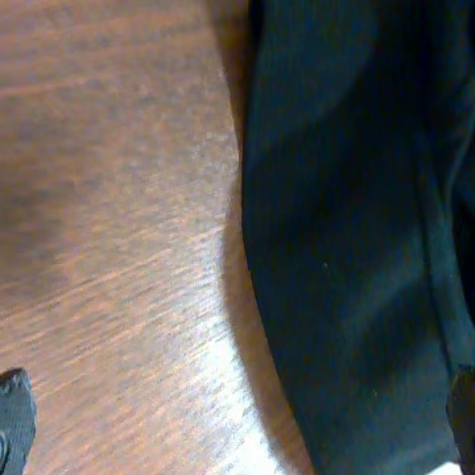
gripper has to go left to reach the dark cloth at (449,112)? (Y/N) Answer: N.
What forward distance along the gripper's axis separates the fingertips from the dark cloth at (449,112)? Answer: Around 9.0 centimetres to go.
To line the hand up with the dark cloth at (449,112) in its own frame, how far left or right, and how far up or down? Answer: Go 7.6 centimetres to the right and 4.5 centimetres up.
